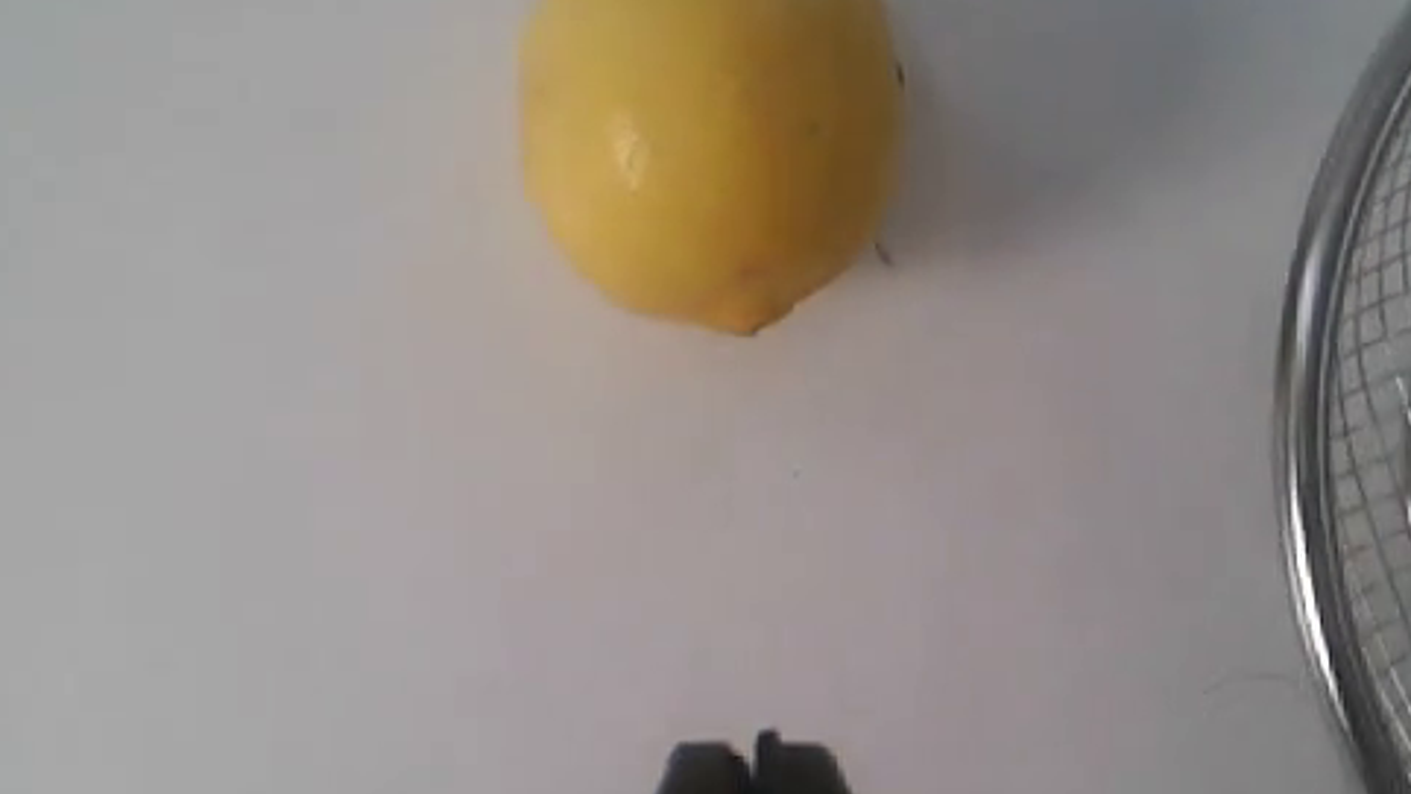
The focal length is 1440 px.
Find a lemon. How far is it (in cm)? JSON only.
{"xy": [709, 98], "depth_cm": 19.5}
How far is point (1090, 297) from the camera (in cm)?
25.7
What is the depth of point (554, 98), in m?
0.20
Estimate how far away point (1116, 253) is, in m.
0.26
